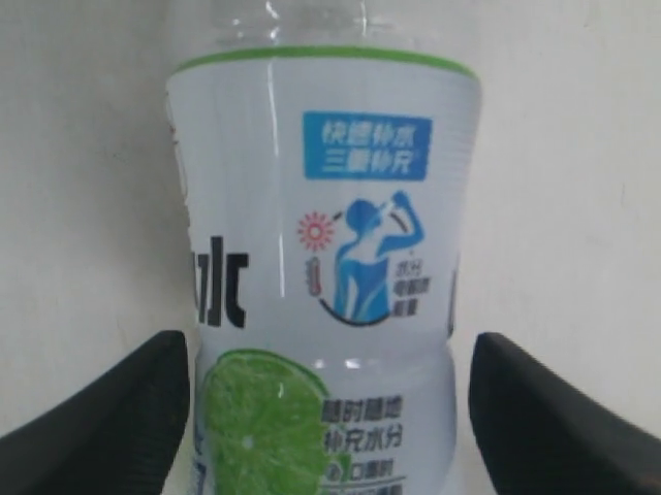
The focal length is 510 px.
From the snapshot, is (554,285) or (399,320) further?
(554,285)

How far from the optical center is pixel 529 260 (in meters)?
0.186

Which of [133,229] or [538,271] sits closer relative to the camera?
[133,229]

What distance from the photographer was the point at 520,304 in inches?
7.28

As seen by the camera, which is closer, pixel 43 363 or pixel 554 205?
pixel 43 363

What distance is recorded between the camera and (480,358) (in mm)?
113

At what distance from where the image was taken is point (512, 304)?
0.184 metres

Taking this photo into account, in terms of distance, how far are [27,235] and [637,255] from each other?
212 mm

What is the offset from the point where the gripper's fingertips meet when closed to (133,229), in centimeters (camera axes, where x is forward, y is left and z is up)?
(2.0, 5.3, 3.2)

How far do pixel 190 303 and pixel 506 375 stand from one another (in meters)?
0.087

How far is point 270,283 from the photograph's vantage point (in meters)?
0.092

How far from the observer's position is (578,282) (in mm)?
194

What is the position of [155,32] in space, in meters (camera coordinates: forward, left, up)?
(0.140, 0.047, 0.053)

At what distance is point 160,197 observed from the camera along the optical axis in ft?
0.465

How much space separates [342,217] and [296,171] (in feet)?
0.037

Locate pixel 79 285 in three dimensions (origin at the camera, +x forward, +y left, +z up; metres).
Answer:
(0.136, 0.066, -0.015)

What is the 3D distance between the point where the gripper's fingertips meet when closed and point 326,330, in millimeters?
31

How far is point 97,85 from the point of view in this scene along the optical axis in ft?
0.445

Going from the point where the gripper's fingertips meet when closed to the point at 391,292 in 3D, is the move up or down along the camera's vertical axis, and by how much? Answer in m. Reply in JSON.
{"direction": "up", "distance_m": 0.020}

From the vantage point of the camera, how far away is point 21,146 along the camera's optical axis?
131 millimetres

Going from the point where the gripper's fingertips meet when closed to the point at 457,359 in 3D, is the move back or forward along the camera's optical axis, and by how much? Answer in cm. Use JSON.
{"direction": "forward", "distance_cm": 5.7}

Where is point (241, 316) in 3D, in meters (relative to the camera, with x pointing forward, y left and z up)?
(0.095, 0.016, -0.016)

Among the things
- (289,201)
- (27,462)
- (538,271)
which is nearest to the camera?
(27,462)

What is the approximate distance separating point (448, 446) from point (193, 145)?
8.1 cm

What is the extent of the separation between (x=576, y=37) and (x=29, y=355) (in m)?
0.207

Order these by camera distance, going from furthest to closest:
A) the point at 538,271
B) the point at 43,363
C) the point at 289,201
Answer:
the point at 538,271 → the point at 43,363 → the point at 289,201

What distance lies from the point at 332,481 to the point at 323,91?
0.070m
